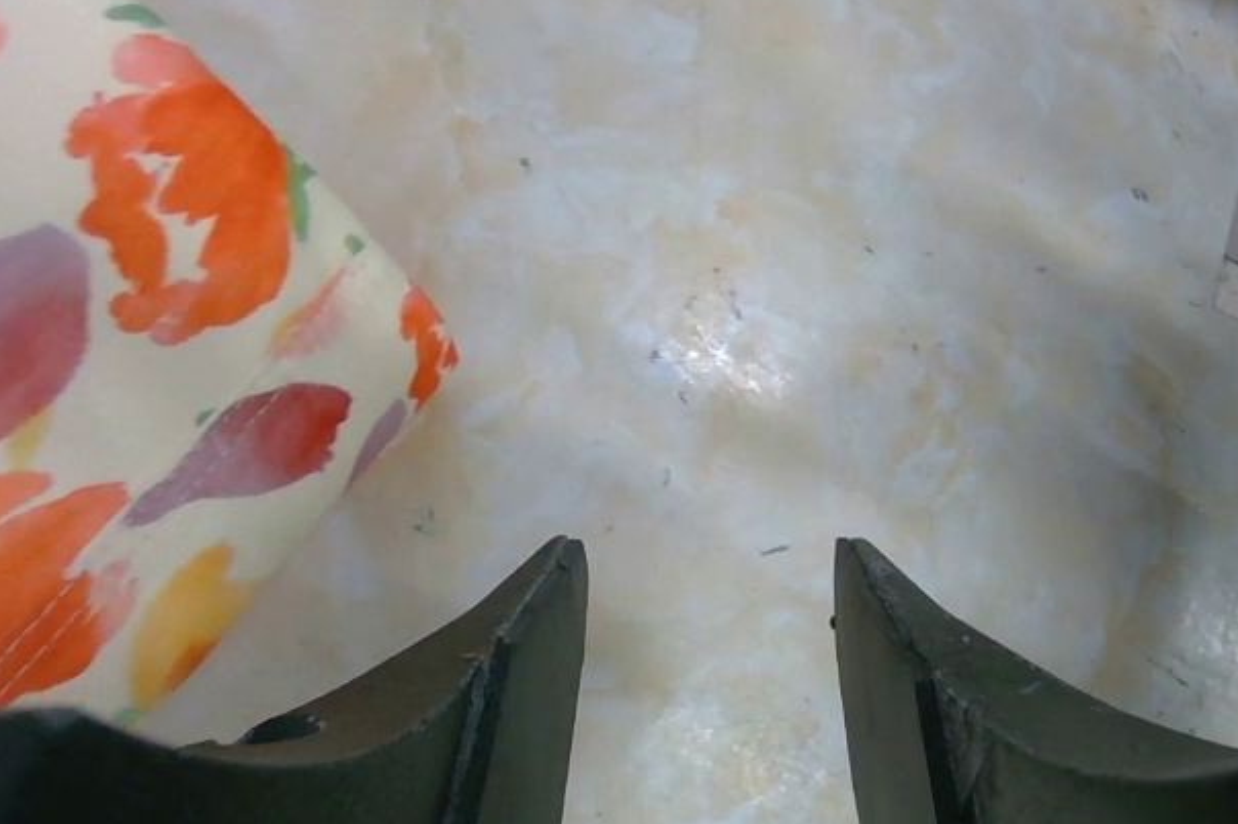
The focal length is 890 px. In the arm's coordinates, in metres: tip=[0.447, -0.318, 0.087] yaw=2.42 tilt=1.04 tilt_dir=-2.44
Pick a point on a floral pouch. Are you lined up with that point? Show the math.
Floral pouch: pixel (74, 367)
Where the gripper would land, going straight down: (645, 569)
Gap right in the image: about -0.098 m
Gap up in the image: about 0.028 m
Image right, in the arm's axes = (cos(yaw), sin(yaw)) = (cos(2.42), sin(2.42)) = (-0.751, 0.661)
Image up, in the arm's axes = (-sin(yaw), cos(yaw)) = (-0.661, -0.751)
Move = gap right * image right + gap up * image up = -0.098 * (-0.751, 0.661) + 0.028 * (-0.661, -0.751) = (0.055, -0.086) m
New position = tip + move = (0.447, -0.318) + (0.055, -0.086) = (0.502, -0.404) m
Length of the move = sqrt(0.055^2 + (-0.086)^2) = 0.102 m
Lined up (within 0.02 m)? 0.102 >= 0.02, so no
